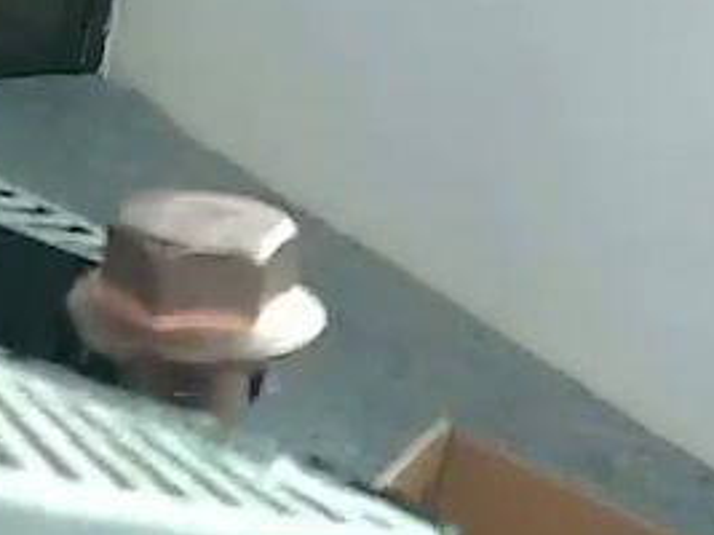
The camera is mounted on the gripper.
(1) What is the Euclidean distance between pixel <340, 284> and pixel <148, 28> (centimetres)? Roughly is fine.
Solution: Just about 25 centimetres.
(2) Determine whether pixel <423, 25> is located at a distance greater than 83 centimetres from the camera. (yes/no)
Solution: No
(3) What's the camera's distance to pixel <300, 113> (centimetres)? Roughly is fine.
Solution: Depth: 67 centimetres.
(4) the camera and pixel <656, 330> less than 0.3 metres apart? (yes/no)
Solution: No
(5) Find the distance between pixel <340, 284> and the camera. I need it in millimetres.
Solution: 608 millimetres from the camera.
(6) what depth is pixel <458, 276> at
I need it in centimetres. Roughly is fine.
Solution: Roughly 61 centimetres from the viewpoint.
